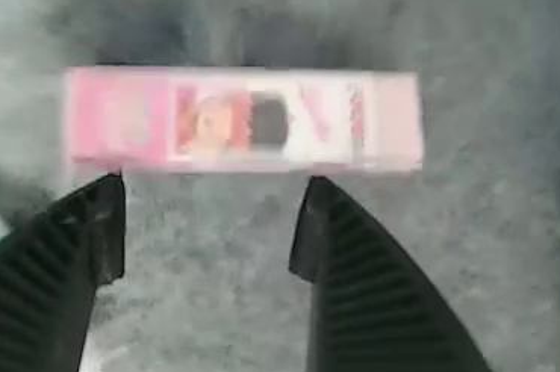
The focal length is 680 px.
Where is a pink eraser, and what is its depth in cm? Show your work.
Location: (170, 120)
Edge pixels: (243, 170), (244, 71)
Span in pixels = √((244 − 243)² + (170 − 71)²) = 99 px
True span ≈ 1.7 cm
Depth = focal length × true span ÷ span in pixels = 680 × 1.7 ÷ 99 = 11.7 cm
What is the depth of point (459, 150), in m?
0.13
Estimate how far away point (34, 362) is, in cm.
8.7
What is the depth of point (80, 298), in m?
0.11
